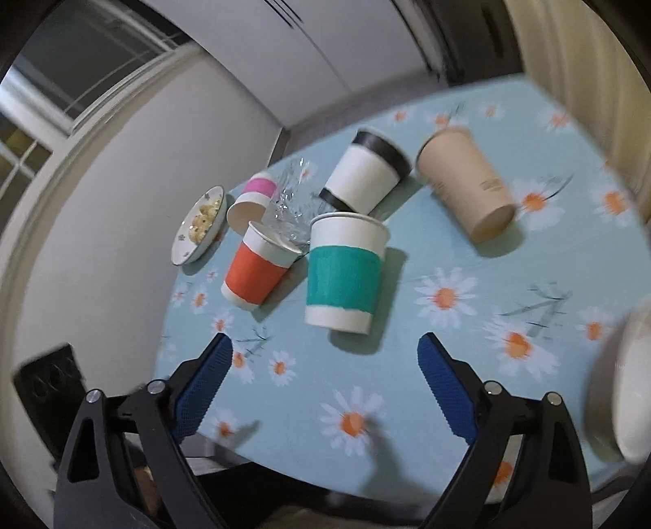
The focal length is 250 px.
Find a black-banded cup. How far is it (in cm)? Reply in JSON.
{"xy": [366, 175], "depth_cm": 23.1}
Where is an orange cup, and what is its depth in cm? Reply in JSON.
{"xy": [261, 269], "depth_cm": 26.8}
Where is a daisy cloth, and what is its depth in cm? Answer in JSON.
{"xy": [441, 298], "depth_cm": 19.2}
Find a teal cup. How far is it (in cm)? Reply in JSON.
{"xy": [344, 271], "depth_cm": 19.0}
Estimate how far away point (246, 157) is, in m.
1.191
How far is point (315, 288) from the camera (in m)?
0.197
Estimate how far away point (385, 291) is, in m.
0.226
